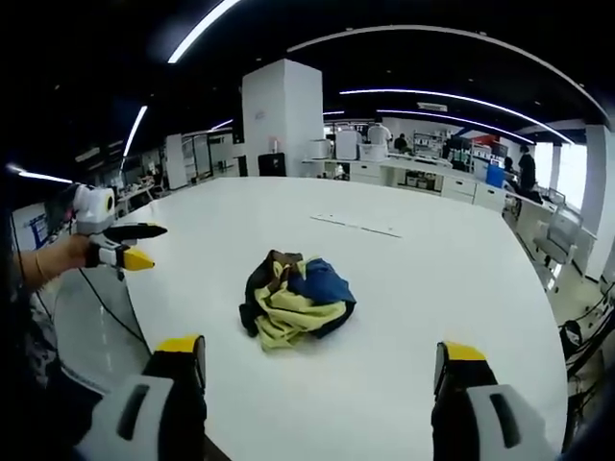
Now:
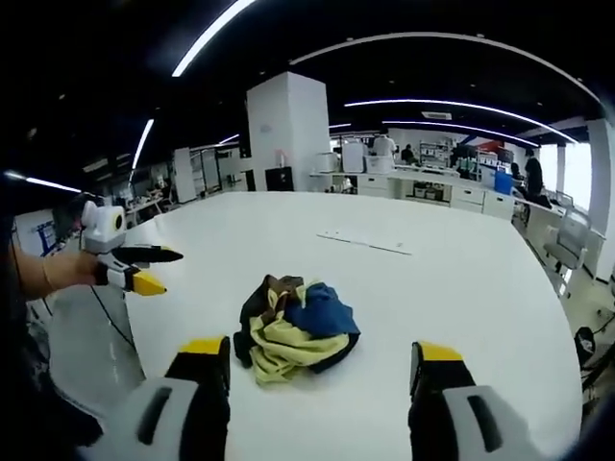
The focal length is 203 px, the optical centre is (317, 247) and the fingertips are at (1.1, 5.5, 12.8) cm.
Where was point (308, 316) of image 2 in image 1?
[310, 286]
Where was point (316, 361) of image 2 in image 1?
[318, 326]
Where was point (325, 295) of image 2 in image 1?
[324, 267]
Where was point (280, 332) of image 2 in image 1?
[286, 299]
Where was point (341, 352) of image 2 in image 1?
[340, 319]
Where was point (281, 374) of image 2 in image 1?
[286, 339]
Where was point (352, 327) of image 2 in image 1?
[348, 297]
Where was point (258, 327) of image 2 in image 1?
[265, 296]
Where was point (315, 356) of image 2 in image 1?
[318, 321]
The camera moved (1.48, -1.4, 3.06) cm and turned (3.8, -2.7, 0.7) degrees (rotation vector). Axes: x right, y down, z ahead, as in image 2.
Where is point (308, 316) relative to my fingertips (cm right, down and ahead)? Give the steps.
In image 1: (310, 286)
Lens distortion: too large to triangulate
Depth by eye ~ 23.3 cm
Right of the camera ~ -1.0 cm
Down from the camera ~ 8.3 cm
From the fingertips = (right, down, depth) - fingertips = (-1.0, 8.3, 23.3) - (1.1, 5.5, 12.8) = (-2.1, 2.8, 10.5) cm
Between the fingers? no
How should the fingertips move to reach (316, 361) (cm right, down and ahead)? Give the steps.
In image 1: (318, 326)
Lens distortion: too large to triangulate
Depth by eye ~ 20.3 cm
Right of the camera ~ -0.1 cm
Down from the camera ~ 12.9 cm
From the fingertips = (right, down, depth) - fingertips = (-0.1, 12.9, 20.3) - (1.1, 5.5, 12.8) = (-1.2, 7.4, 7.5) cm
Between the fingers? no
